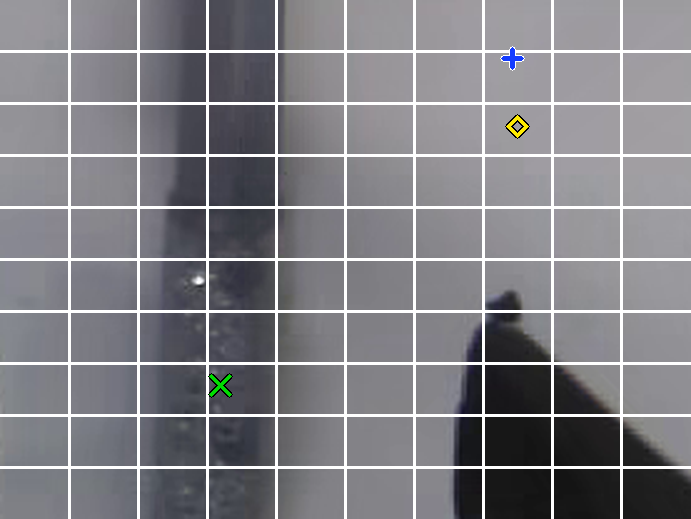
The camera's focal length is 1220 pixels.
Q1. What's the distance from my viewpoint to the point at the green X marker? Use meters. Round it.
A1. It's about 0.14 meters away.

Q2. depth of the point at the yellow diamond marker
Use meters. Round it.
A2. Roughly 0.15 meters.

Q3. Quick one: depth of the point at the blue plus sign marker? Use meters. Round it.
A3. 0.14 meters from the camera.

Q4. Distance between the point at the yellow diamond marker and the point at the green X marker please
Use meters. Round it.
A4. roughly 0.05 meters

